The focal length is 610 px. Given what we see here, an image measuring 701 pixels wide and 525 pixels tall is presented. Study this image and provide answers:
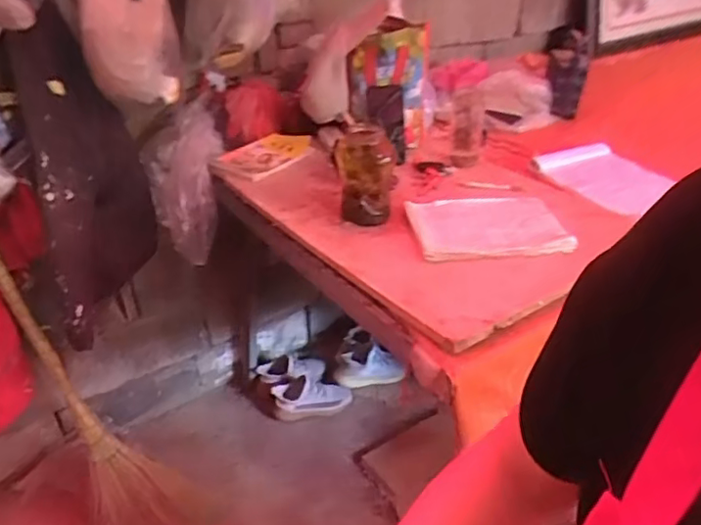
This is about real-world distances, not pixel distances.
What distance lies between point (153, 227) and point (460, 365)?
2.789ft

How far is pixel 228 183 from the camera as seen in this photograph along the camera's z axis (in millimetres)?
1254

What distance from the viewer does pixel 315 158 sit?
142.0cm

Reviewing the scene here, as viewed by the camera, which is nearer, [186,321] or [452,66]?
[186,321]

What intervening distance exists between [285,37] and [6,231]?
1039mm

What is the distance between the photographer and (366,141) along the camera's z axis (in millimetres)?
1070

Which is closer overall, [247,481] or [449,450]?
[247,481]

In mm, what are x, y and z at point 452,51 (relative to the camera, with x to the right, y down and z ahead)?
(363, -748, 2144)

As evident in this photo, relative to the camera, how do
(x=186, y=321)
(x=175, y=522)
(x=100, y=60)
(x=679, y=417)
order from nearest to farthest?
(x=679, y=417)
(x=100, y=60)
(x=175, y=522)
(x=186, y=321)

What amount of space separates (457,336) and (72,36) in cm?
86.5

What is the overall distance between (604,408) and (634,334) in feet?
0.163

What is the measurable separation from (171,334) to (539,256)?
1163 millimetres

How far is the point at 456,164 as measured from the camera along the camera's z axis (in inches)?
54.25

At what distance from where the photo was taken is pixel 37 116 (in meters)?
1.136

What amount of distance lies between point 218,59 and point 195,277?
0.592 meters

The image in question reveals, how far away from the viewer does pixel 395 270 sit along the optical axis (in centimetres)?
98.6

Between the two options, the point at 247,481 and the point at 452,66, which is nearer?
the point at 247,481

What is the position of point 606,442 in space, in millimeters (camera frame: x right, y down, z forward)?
(158, 111, 373)

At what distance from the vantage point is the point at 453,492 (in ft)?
1.405

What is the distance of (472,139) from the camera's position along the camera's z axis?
1.453 metres

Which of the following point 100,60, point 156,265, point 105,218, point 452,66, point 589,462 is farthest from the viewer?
point 452,66

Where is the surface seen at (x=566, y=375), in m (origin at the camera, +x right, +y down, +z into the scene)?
(0.134, 0.070, 0.374)

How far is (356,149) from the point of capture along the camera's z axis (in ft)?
3.494
